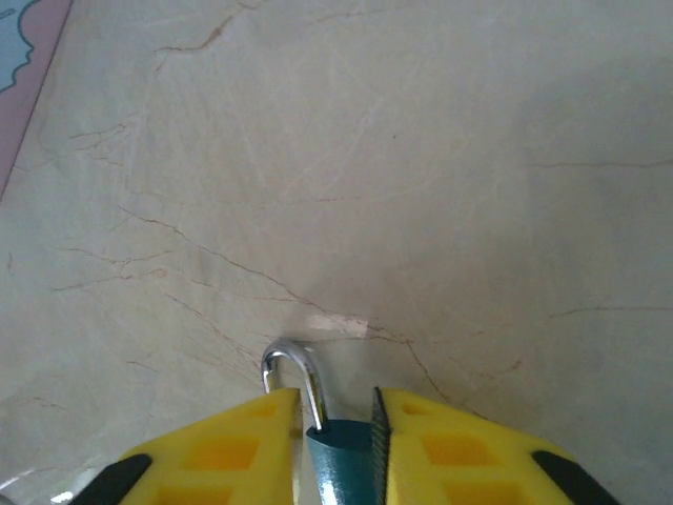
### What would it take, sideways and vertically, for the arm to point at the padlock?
right 0.1 centimetres; down 1.6 centimetres

